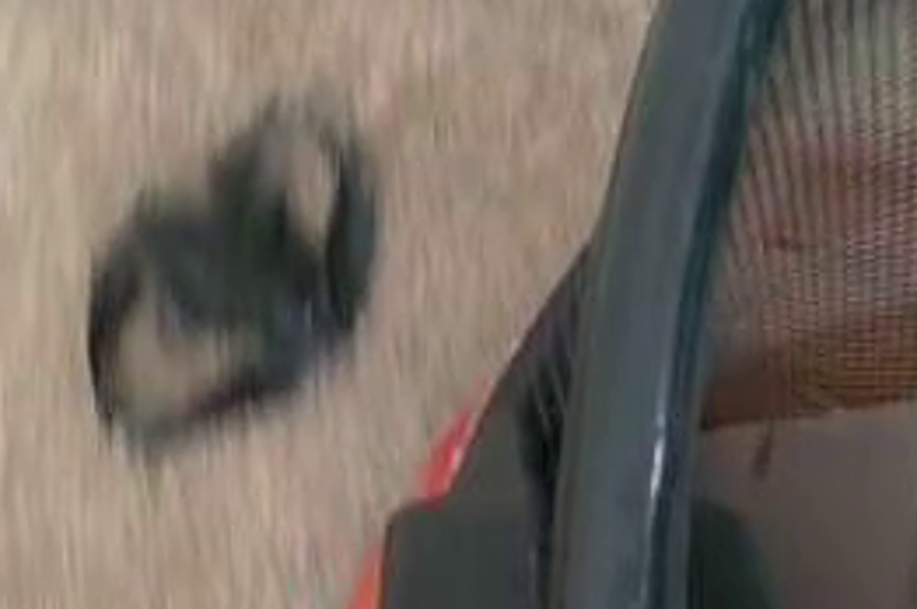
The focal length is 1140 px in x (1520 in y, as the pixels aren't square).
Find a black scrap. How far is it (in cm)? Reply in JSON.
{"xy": [239, 267], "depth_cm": 35.2}
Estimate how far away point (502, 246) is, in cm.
37.5
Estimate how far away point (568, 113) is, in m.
0.390
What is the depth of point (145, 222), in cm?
34.7
